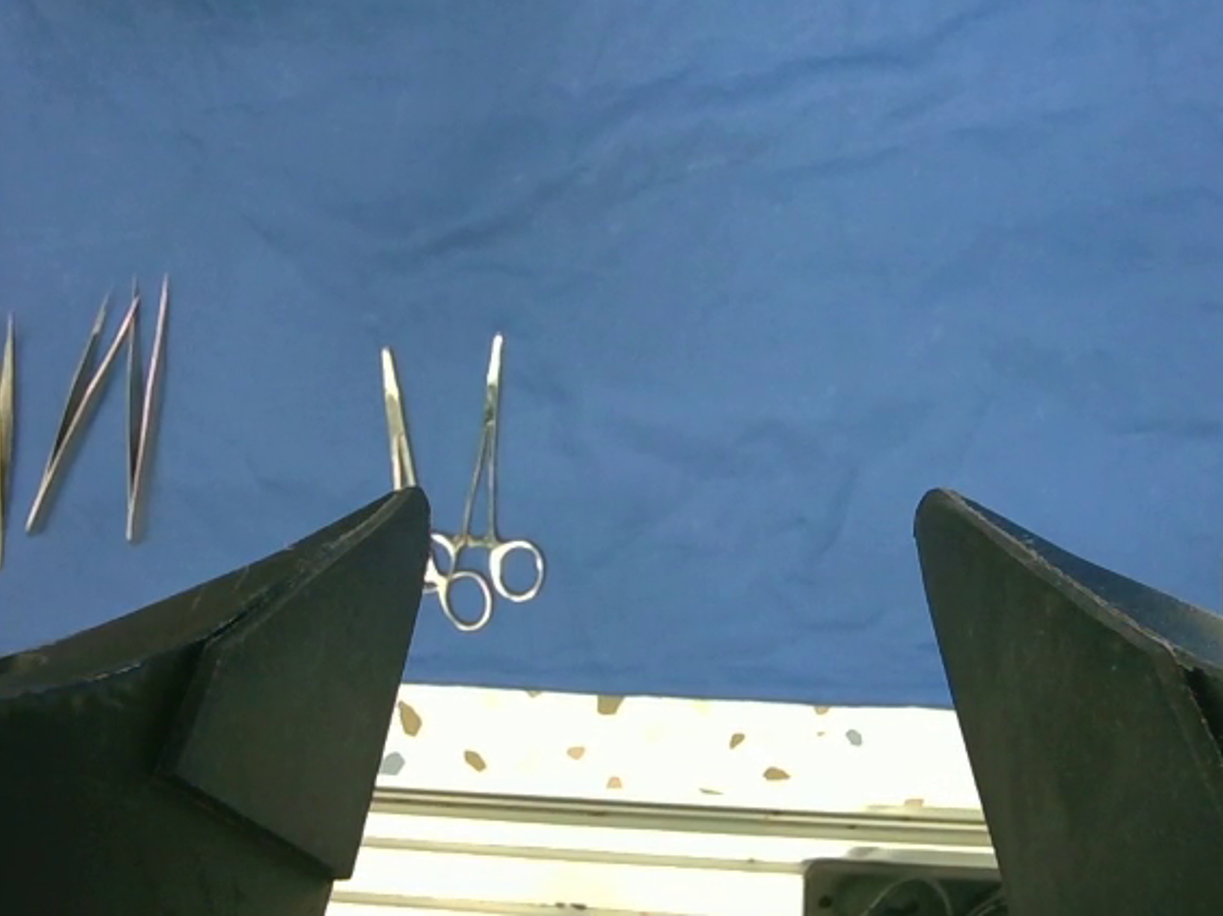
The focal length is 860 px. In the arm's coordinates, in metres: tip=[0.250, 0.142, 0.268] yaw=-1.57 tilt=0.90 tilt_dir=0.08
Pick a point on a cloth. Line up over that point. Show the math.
Cloth: pixel (836, 202)
Spot straight below the gripper: (729, 458)
Offset right in the image ≈ 0.050 m
Offset up in the image ≈ 0.117 m
Image right, in the arm's axes = (cos(yaw), sin(yaw)) = (cos(-1.57), sin(-1.57)) = (0.001, -1.000)
Image up, in the arm's axes = (-sin(yaw), cos(yaw)) = (1.000, 0.001)
Move = offset right * image right + offset up * image up = 0.050 * (0.001, -1.000) + 0.117 * (1.000, 0.001) = (0.117, -0.050) m
Target = tip + move = (0.250, 0.142) + (0.117, -0.050) = (0.367, 0.092) m
Distance to move = sqrt(0.117^2 + (-0.050)^2) = 0.127 m
Lined up to begin with (within 0.02 m)? 0.127 >= 0.02, so no
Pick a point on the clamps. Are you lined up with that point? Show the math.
Clamps: pixel (468, 505)
Spot straight below the gripper: (729, 458)
Offset right in the image ≈ -0.125 m
Offset up in the image ≈ -0.024 m
Image right, in the arm's axes = (cos(yaw), sin(yaw)) = (cos(-1.57), sin(-1.57)) = (0.001, -1.000)
Image up, in the arm's axes = (-sin(yaw), cos(yaw)) = (1.000, 0.001)
Move = offset right * image right + offset up * image up = -0.125 * (0.001, -1.000) + (-0.024) * (1.000, 0.001) = (-0.024, 0.125) m
Target = tip + move = (0.250, 0.142) + (-0.024, 0.125) = (0.226, 0.267) m
Distance to move = sqrt((-0.024)^2 + 0.125^2) = 0.127 m
Lined up (within 0.02 m)? 0.127 >= 0.02, so no
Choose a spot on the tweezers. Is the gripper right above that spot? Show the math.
Tweezers: pixel (85, 406)
Spot straight below the gripper: (729, 458)
Offset right in the image ≈ -0.323 m
Offset up in the image ≈ 0.025 m
Image right, in the arm's axes = (cos(yaw), sin(yaw)) = (cos(-1.57), sin(-1.57)) = (0.001, -1.000)
Image up, in the arm's axes = (-sin(yaw), cos(yaw)) = (1.000, 0.001)
Move = offset right * image right + offset up * image up = -0.323 * (0.001, -1.000) + 0.025 * (1.000, 0.001) = (0.025, 0.323) m
Target = tip + move = (0.250, 0.142) + (0.025, 0.323) = (0.275, 0.465) m
Distance to move = sqrt(0.025^2 + 0.323^2) = 0.324 m
Lined up (within 0.02 m)? 0.324 >= 0.02, so no
